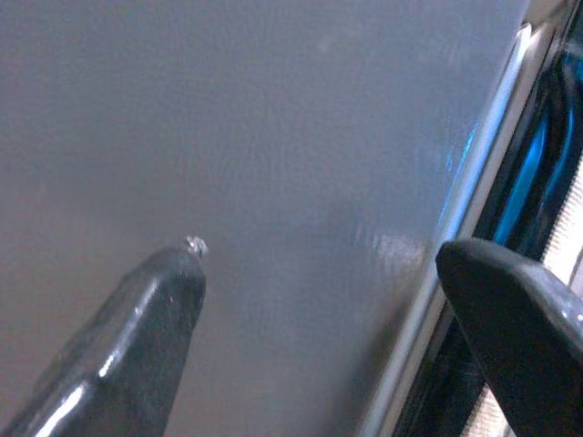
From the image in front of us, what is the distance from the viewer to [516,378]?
6.9cm

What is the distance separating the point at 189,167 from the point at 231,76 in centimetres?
3.5

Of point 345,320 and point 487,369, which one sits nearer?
point 487,369

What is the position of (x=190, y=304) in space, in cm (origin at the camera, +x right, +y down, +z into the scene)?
(-2.4, 2.0, 8.6)

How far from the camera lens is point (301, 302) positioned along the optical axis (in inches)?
5.08

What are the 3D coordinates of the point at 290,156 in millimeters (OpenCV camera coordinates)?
(-1, -21, 127)

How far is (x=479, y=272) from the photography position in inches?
3.17

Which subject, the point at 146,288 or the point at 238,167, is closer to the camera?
the point at 146,288

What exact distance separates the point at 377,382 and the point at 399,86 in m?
0.102

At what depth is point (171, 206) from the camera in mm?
132

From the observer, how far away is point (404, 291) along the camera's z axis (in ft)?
0.417

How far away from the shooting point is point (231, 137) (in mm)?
129

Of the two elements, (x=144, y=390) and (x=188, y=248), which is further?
(x=188, y=248)

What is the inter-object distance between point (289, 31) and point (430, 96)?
0.169 feet

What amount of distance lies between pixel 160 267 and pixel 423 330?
0.091 metres

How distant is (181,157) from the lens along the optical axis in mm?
131

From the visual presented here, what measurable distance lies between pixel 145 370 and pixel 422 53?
0.393 feet

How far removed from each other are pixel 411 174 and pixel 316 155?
3.2 centimetres

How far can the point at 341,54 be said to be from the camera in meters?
0.123

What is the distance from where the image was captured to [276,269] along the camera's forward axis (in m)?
0.128

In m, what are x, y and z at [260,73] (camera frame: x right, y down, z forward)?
(-0.011, -0.049, 0.126)
